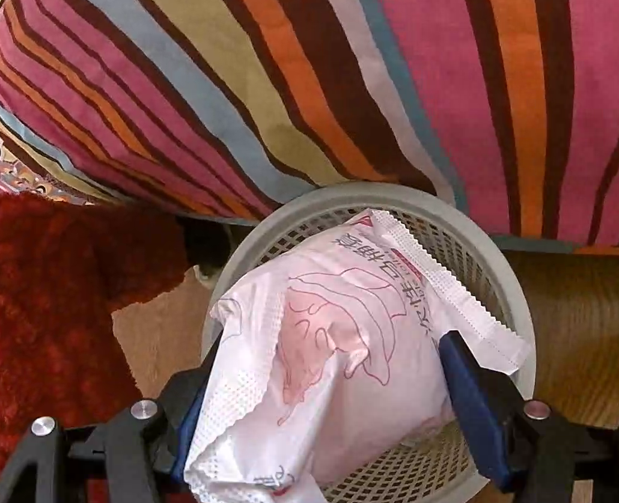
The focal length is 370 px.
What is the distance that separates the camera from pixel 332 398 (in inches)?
3.24

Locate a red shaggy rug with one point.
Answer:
(52, 282)

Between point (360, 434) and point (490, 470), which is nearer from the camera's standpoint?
point (490, 470)

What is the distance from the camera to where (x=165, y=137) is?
9.68 inches

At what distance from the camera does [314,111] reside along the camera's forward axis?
18.2 cm

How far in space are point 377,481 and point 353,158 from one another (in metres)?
0.239

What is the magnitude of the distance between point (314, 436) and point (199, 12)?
0.169 m

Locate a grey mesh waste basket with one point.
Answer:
(335,196)

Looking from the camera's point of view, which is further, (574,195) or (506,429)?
(574,195)

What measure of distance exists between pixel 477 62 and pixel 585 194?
0.125 metres

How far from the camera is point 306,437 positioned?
0.074 metres

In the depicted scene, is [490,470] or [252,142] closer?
[490,470]

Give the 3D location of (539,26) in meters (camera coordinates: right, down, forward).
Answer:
(0.082, -0.083, 0.096)

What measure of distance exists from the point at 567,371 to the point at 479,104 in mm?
347

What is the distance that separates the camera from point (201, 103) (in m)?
0.200

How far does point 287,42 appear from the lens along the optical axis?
14.4cm

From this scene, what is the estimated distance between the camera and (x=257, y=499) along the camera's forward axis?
0.066 meters

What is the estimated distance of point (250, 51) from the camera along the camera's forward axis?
0.154 m

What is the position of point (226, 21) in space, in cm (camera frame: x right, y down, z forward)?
(-3.9, -10.2, 13.9)
